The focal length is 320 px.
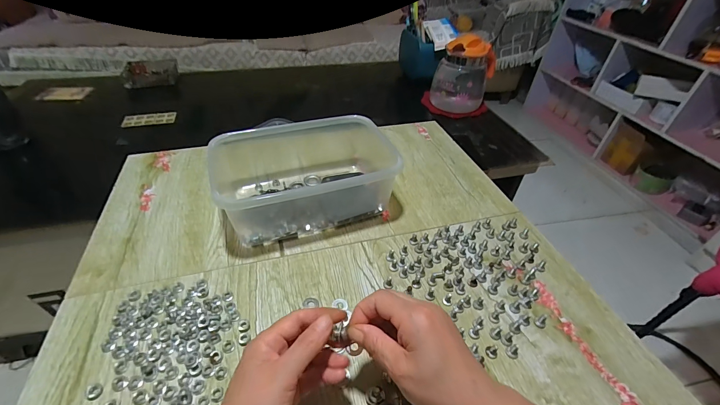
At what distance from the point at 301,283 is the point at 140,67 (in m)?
1.012

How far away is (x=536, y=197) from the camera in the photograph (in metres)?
1.586

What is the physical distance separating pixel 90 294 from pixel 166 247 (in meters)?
0.088

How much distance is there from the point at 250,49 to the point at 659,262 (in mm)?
1875

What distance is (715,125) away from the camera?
1.219 meters

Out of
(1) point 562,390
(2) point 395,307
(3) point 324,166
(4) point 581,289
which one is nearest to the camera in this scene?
(2) point 395,307

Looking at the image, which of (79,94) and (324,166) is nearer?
(324,166)

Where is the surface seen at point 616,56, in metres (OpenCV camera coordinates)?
(1.081, -0.614, 1.355)

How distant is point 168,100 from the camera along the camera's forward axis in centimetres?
103.6

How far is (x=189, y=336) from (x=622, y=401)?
0.429 meters

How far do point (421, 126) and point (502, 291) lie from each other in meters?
0.395

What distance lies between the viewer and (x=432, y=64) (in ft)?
3.208

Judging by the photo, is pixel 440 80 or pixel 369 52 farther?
pixel 369 52

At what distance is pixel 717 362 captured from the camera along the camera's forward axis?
1028 millimetres

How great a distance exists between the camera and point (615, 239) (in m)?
1.329

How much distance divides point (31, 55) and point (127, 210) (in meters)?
1.423

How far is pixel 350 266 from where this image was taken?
1.338ft

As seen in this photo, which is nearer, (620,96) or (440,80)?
(440,80)

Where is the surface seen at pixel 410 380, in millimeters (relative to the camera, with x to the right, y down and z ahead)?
(34, 121, 219)

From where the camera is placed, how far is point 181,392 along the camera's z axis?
0.293 meters

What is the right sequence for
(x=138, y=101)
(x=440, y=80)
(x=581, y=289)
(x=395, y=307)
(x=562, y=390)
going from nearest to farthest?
(x=395, y=307) < (x=562, y=390) < (x=581, y=289) < (x=440, y=80) < (x=138, y=101)

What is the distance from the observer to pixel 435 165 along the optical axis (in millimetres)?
574

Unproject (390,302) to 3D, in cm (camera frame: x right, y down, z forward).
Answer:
(2.4, 7.7, 24.8)
